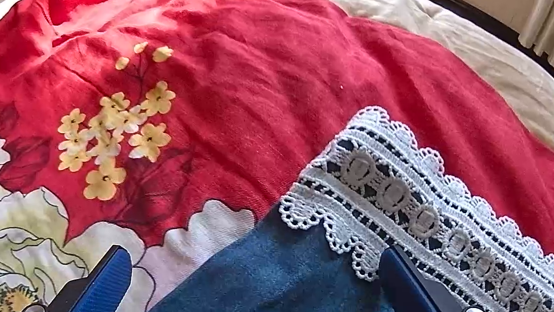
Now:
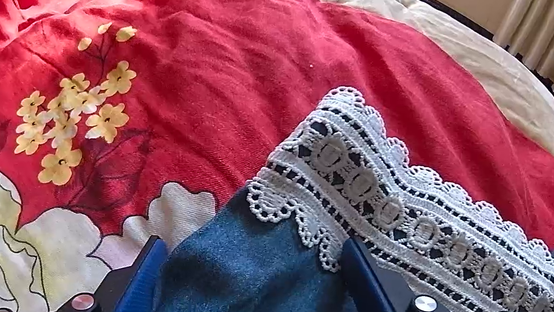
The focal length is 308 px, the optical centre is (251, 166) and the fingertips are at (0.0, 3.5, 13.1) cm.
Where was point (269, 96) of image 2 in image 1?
[303, 118]
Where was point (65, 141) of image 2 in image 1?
[108, 159]
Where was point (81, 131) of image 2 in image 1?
[125, 149]
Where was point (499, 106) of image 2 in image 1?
[520, 118]
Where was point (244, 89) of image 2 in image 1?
[279, 111]
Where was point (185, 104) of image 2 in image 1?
[224, 126]
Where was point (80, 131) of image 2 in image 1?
[124, 150]
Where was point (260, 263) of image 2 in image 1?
[287, 269]
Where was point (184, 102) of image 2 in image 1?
[224, 124]
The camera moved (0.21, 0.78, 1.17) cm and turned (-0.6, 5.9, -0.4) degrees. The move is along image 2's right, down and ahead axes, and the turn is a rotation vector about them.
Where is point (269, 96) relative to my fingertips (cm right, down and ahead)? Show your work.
In image 1: (303, 118)
Lens distortion: small
With the camera's turn undone = (303, 118) rotated by (0.6, -5.9, 0.4) degrees = (271, 116)
Parallax in y = 116 - 96 = 20 px
Pixels from centre = 116 - 166 = -50 px
Depth = (focal length · move down - pixels from centre · move ahead) / parallax = (308 · 0.78 - (-50) · 1.17) / 20 = (240.24 - (-58.5)) / 20 = 298.74 / 20 = 14.9 cm
Right of the camera = (x - centre x) · depth / focal length = (269 - 251) · 14.9 / 308 = 0.9 cm
Down from the camera = (y - centre y) · depth / focal length = (96 - 166) · 14.9 / 308 = -3.4 cm
Offset = (right, down, depth) - fingertips = (0.9, -3.4, 14.9) - (0.0, 3.5, 13.1) = (0.9, -6.9, 1.8) cm
Would the fingertips close on that exact spot? no
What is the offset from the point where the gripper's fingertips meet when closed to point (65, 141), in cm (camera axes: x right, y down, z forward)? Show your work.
In image 1: (108, 159)
Lens distortion: too large to triangulate
Estimated depth ≈ 15.5 cm
Right of the camera ≈ -10.8 cm
Down from the camera ≈ -1.4 cm
Offset = (right, down, depth) - fingertips = (-10.8, -1.4, 15.5) - (0.0, 3.5, 13.1) = (-10.8, -4.9, 2.4) cm
Would the fingertips close on that exact spot? no
